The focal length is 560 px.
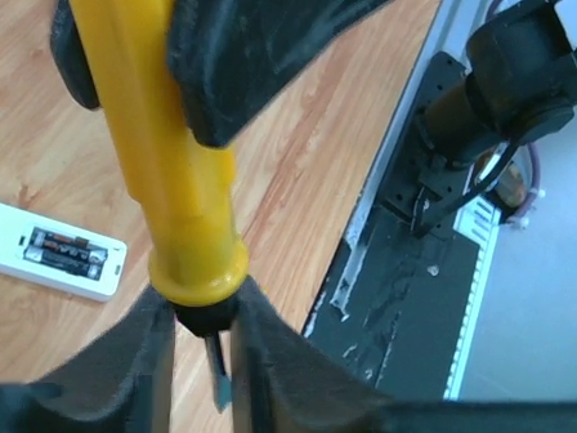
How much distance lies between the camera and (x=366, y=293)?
1.406 feet

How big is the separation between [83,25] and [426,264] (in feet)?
1.40

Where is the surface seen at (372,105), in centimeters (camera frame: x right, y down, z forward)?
(7.3, -9.9, 51.2)

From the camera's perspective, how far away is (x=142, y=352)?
88mm

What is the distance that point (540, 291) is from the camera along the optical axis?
0.52 metres

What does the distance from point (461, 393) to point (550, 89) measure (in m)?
0.23

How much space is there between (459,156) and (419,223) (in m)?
0.08

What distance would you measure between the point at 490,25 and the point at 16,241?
1.164 ft

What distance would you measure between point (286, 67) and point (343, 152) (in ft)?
1.34

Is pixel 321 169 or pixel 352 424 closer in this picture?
pixel 352 424

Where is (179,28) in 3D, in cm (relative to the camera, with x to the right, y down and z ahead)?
(-1.2, -2.1, 6.1)

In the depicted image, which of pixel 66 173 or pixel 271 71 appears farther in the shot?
pixel 66 173

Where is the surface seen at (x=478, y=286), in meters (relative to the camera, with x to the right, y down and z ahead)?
(0.153, 0.058, 0.482)

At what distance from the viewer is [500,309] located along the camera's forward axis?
1.598 ft

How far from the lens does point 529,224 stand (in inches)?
21.47

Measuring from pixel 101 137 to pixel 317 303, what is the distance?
7.59 inches

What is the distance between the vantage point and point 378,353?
411 millimetres

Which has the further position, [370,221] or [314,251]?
[370,221]

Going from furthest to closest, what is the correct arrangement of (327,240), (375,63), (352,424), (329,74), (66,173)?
(375,63), (329,74), (327,240), (66,173), (352,424)

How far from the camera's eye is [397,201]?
0.47 m

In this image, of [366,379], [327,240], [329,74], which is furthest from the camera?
[329,74]

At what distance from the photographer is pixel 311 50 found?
0.07m

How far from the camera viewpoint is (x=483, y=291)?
0.48 meters
